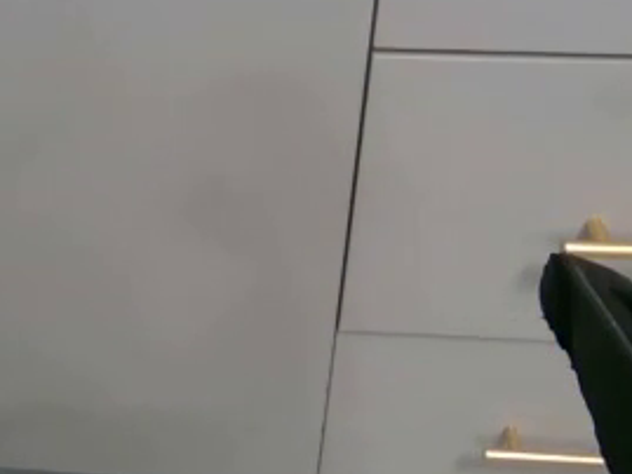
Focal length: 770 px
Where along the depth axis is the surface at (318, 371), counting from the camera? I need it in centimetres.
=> Roughly 62.1 cm from the viewpoint.
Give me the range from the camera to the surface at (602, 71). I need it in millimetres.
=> It's about 452 mm away.
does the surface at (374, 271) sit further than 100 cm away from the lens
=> no
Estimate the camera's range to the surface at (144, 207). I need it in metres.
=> Looks like 0.510 m.
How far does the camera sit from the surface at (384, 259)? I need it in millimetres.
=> 539 mm, roughly.
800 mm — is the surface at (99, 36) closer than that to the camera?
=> yes
